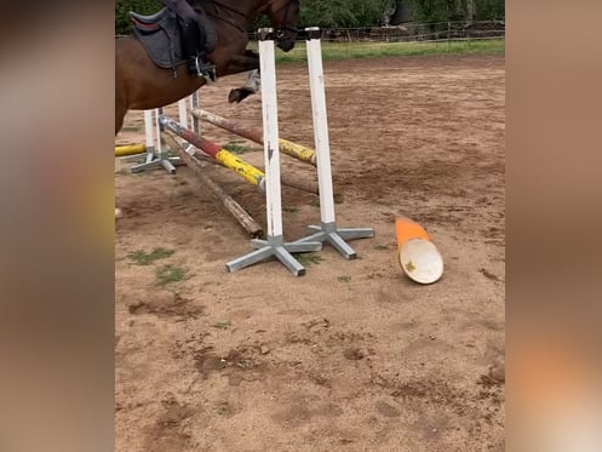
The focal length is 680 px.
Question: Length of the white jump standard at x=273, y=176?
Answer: 174 centimetres

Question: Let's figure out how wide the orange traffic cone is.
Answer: 26 centimetres

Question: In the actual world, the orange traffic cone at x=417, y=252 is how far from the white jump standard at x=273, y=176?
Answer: 112 centimetres

